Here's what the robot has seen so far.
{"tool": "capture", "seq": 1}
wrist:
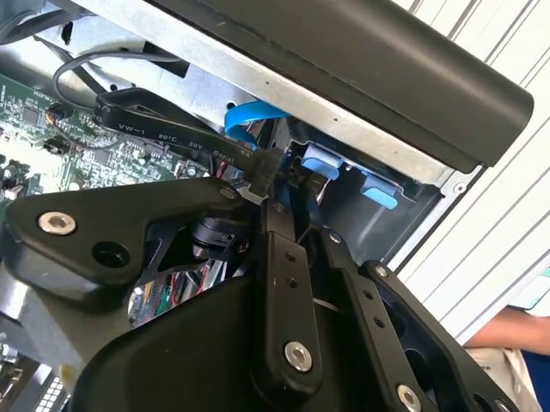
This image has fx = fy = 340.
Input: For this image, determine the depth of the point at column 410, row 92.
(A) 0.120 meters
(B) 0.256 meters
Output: A
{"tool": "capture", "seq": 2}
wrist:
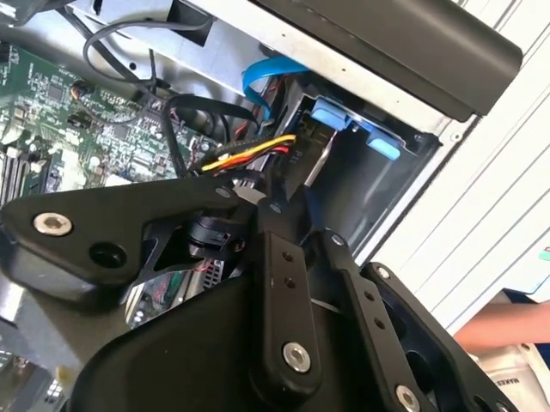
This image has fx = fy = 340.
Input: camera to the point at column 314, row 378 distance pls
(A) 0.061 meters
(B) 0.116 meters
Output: A
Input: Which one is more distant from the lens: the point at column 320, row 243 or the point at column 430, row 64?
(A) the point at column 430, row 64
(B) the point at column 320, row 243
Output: A
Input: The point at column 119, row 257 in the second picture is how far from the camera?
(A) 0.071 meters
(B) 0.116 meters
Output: A
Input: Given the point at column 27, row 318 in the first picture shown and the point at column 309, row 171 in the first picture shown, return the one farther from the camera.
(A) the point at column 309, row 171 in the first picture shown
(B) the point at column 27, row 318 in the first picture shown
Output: A
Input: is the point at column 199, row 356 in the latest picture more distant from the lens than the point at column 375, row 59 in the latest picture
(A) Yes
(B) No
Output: B
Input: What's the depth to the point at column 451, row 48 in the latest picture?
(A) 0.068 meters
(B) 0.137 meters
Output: B
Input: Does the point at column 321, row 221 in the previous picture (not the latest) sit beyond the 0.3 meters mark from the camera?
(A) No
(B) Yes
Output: A
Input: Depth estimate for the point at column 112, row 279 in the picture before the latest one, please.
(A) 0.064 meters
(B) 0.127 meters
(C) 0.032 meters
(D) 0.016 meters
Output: A
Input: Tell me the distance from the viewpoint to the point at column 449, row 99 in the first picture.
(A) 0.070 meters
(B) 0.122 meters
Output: B
